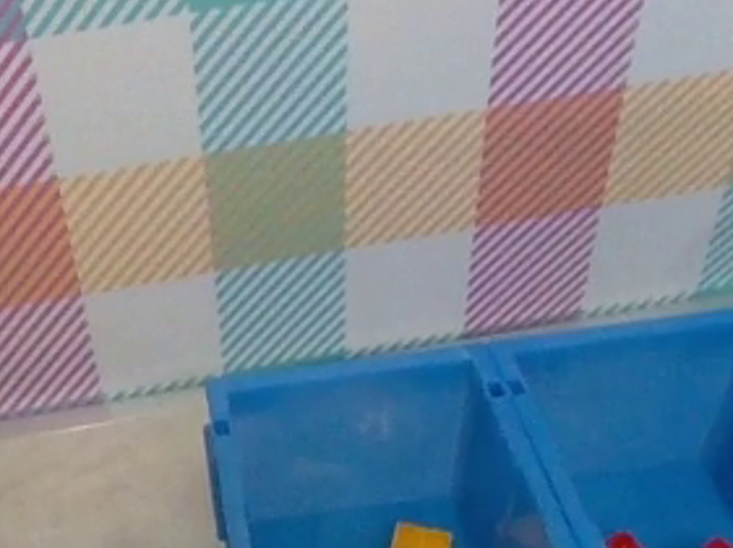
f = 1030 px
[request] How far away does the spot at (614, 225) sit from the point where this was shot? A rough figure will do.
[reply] ~74 centimeters
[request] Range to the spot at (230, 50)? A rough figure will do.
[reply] ~58 centimeters
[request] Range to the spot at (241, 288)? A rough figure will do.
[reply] ~68 centimeters
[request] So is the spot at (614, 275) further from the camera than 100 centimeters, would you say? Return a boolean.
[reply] false
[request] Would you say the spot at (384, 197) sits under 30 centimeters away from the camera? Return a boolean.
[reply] false
